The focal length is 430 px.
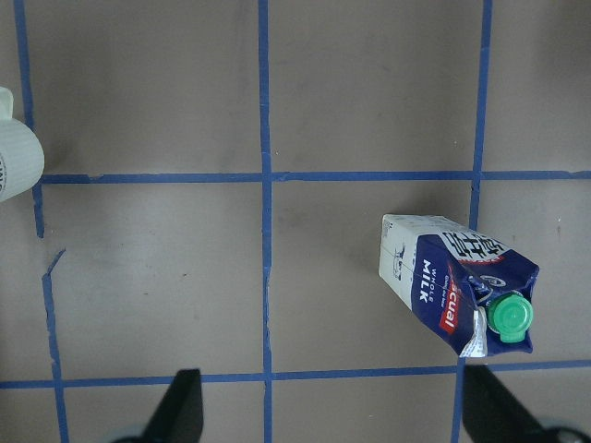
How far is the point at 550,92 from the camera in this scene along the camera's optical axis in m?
0.48

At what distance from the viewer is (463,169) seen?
48.7 cm

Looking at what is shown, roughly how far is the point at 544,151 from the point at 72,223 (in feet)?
1.76

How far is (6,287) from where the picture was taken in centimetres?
47.5

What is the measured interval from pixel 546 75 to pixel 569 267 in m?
0.23

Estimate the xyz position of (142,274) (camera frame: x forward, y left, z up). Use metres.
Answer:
(0.483, 0.179, -0.063)

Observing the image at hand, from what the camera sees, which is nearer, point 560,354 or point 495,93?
point 495,93

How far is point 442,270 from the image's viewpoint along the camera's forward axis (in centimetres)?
34.1

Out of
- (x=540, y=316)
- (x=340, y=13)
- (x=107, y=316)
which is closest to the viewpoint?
(x=340, y=13)

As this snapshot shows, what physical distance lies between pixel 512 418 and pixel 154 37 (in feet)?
1.49

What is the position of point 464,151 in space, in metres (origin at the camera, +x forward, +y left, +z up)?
(0.483, -0.184, 0.076)

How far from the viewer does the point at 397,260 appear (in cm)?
43.1

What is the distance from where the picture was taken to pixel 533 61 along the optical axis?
1.541 ft

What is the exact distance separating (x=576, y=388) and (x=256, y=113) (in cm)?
53.4

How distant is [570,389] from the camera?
21.66 inches

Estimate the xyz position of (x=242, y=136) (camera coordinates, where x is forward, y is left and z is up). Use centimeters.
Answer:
(46.3, 6.4, 9.0)

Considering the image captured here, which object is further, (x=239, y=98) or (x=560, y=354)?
(x=560, y=354)

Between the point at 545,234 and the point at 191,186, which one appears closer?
the point at 191,186

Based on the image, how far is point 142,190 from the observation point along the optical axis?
46.6cm

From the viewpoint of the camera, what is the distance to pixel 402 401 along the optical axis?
53.5 centimetres

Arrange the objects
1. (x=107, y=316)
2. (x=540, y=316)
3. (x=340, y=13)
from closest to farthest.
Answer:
(x=340, y=13) → (x=107, y=316) → (x=540, y=316)

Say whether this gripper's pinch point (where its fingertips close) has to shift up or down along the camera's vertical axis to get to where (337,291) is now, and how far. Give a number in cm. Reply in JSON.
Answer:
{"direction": "down", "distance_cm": 2.6}

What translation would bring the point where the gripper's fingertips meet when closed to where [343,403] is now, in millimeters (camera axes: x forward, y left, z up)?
(371, -41, -170)

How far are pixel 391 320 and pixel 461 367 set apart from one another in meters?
0.11

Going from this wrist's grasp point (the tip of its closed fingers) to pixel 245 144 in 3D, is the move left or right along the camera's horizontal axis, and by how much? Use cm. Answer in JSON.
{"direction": "left", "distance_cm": 7.2}

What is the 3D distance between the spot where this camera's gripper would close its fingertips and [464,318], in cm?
19.0

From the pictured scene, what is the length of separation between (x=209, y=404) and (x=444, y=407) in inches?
11.63
